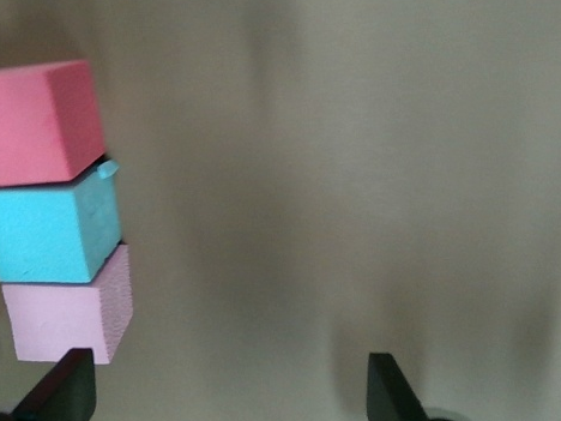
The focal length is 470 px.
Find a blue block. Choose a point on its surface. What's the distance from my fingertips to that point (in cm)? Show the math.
Where the fingertips would meet: pixel (232, 376), depth ≈ 16.4 cm
Blue block: pixel (54, 232), depth ≈ 26.9 cm
Ahead = object depth − fingertip depth = 26.9 − 16.4 = 10.5 cm
Right of the fingertips ≈ -11.0 cm
Down from the fingertips ≈ -4.4 cm
Distance = √(ahead² + right² + down²) = √(10.5² + (-11.0)² + (-4.4)²) = 15.8 cm
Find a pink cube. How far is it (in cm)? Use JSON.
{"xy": [26, 122], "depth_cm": 24.7}
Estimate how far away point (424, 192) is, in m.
0.31
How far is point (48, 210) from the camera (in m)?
0.26
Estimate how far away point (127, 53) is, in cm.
28.8
